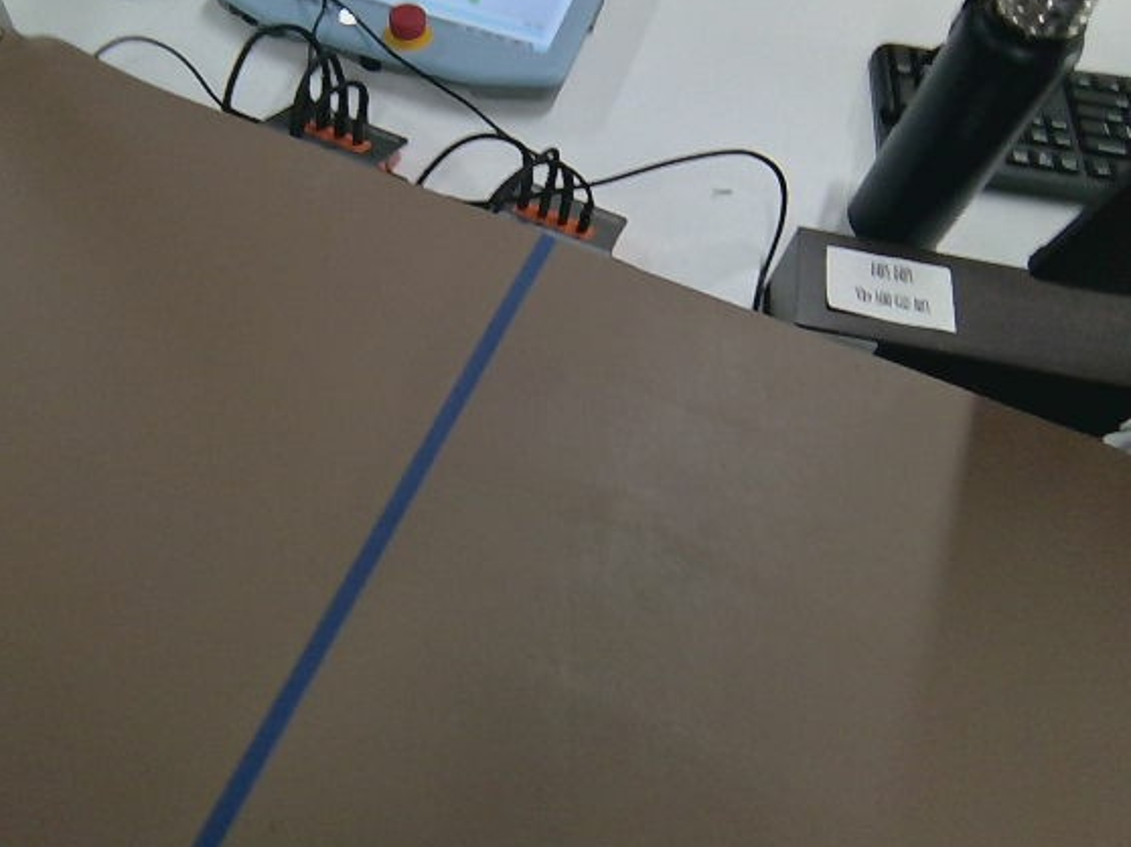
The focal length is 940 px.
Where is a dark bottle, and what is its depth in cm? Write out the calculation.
Pixel: (979, 100)
Endpoints: (933, 62), (1030, 118)
Apparent span = √((1030 - 933)² + (118 - 62)²) = 112 px
Physical span ≈ 6.2 cm
Distance from the camera = focal length × physical span / apparent span = 940 × 6.2 / 112 = 52.0 cm
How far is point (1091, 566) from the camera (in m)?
0.454
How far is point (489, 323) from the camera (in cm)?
49.2
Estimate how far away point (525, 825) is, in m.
0.387
